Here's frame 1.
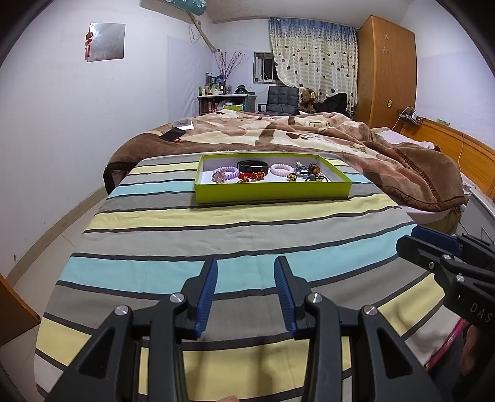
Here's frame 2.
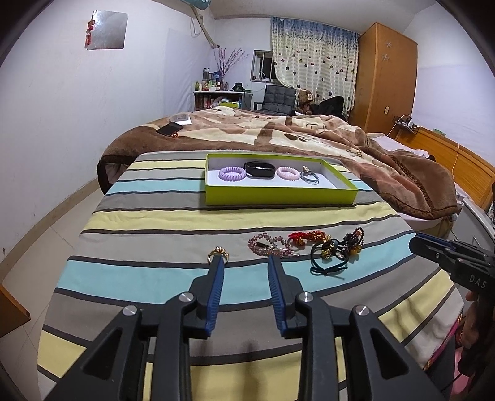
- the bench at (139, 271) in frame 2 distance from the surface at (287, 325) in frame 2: 16.9 centimeters
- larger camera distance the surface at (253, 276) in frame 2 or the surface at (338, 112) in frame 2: the surface at (338, 112) in frame 2
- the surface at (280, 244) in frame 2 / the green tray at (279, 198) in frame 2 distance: 8.9 centimeters
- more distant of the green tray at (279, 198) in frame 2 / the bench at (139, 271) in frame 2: the green tray
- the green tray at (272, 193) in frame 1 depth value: 29.7 centimeters
